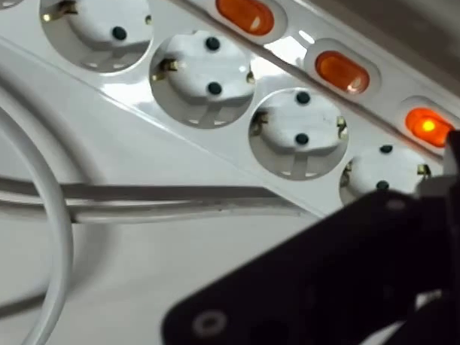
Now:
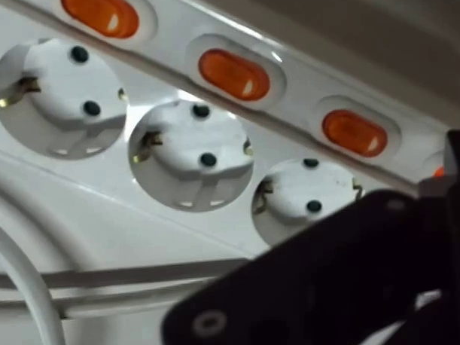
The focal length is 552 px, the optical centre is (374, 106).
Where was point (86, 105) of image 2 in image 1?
[115, 30]
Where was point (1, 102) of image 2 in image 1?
[45, 17]
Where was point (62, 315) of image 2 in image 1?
[73, 219]
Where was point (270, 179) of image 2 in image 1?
[266, 111]
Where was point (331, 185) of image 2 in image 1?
[319, 121]
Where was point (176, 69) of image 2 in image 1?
[196, 3]
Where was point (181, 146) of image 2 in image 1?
[192, 74]
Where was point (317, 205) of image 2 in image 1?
[304, 138]
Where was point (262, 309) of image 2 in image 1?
on the gripper
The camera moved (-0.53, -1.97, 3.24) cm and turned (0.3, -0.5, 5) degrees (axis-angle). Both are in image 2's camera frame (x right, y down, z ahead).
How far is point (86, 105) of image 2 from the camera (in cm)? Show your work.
Same point in image 1: (115, 30)
Lens distortion: small
Without the rotation = (115, 30) rotated by (-0.3, 0.5, -5) degrees = (116, 56)
Shift in y = 56 - 105 = -49 px
Pixels from centre = 56 - 106 = -50 px
Depth = (focal length × move down - pixels from centre × move ahead) / shift = (552 × (-1.97) - (-50) × 3.24) / (-49) = (-1087.44 - (-162)) / (-49) = -925.44 / (-49) = 18.9 cm
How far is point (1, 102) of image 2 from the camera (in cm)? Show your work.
Same point in image 1: (45, 17)
Lens distortion: small
Without the rotation = (45, 17) rotated by (-0.3, 0.5, -5) degrees = (45, 49)
Shift in y = 49 - 102 = -53 px
Pixels from centre = 49 - 106 = -57 px
Depth = (focal length × move down - pixels from centre × move ahead) / shift = (552 × (-1.97) - (-57) × 3.24) / (-53) = (-1087.44 - (-184.68)) / (-53) = -902.76 / (-53) = 17.0 cm
